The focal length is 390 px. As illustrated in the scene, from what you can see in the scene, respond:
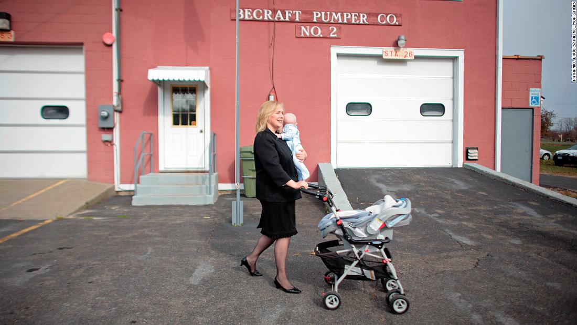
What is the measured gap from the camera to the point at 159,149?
8.91 m

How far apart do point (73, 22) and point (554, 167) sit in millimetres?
24112

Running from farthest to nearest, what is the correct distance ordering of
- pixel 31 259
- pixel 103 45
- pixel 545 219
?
pixel 103 45 → pixel 545 219 → pixel 31 259

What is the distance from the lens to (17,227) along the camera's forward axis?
6.05 meters

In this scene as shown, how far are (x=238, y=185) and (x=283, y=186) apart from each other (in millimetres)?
2309

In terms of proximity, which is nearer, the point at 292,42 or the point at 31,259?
the point at 31,259

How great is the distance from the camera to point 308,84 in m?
9.20

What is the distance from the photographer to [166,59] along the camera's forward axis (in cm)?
893

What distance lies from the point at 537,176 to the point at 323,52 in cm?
644

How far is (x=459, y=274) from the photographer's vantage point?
4.20m

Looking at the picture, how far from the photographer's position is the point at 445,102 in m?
9.83

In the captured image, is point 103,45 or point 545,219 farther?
point 103,45

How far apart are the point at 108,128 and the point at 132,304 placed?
21.0ft

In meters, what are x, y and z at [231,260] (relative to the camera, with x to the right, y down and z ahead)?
(-0.68, 1.17, 4.64)

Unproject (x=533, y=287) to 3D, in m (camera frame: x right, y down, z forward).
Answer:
(2.43, 1.24, 3.85)

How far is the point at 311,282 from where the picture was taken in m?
3.99

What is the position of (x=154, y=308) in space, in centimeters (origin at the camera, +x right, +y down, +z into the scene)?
(-117, 127, 338)

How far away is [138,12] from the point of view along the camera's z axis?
8.87 m

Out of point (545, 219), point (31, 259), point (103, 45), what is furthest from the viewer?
point (103, 45)

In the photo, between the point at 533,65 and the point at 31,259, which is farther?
the point at 533,65

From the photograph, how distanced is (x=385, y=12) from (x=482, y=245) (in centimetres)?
635

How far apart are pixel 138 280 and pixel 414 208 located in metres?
4.78

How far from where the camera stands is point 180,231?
584 centimetres
